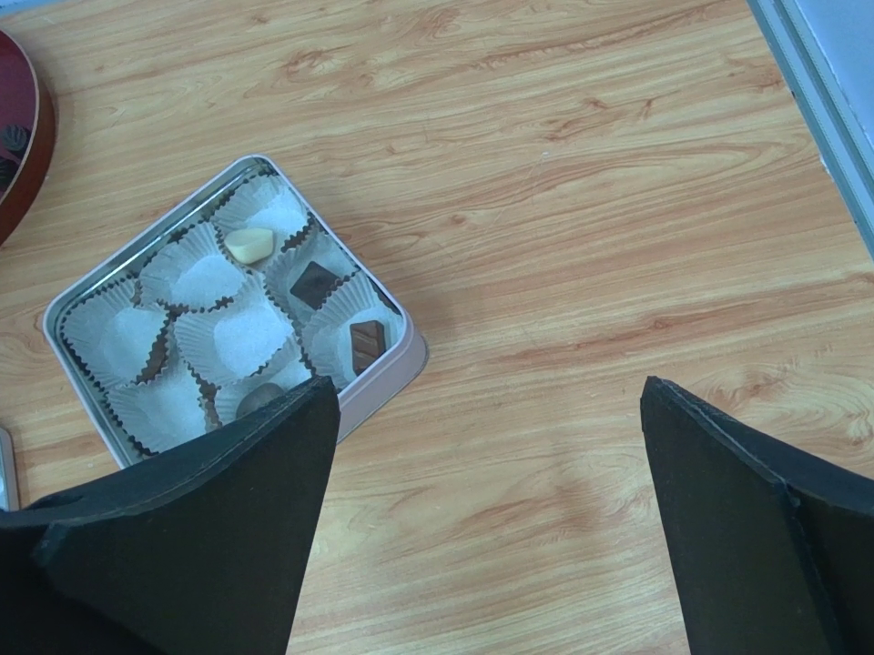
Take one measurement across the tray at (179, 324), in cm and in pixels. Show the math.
Physical span ~ 18.5 cm
Opposite edges: (104, 440), (350, 253)
Span in the image = sqrt((350 - 104)**2 + (440 - 253)**2) = 309 px
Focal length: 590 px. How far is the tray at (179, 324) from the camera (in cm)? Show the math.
Distance = focal length * physical span / span in the image = 590 * 18.5 / 309 = 35.3 cm
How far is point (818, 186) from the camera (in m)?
0.406
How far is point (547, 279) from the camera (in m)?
0.404
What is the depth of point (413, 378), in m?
0.390
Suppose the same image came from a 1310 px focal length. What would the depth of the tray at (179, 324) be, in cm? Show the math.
Distance = focal length * physical span / span in the image = 1310 * 18.5 / 309 = 78.4 cm
